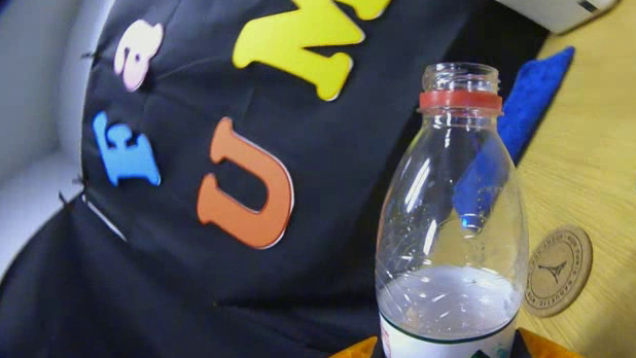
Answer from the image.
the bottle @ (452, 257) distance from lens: 9.0 centimeters.
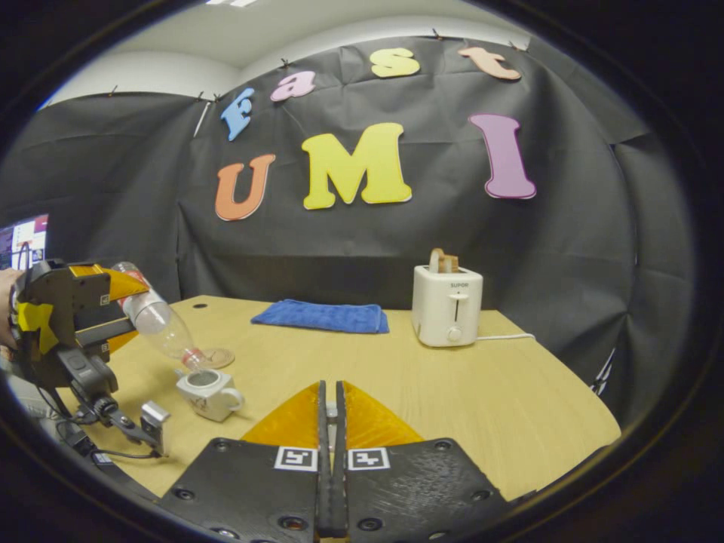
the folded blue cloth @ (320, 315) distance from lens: 62.0 centimeters.
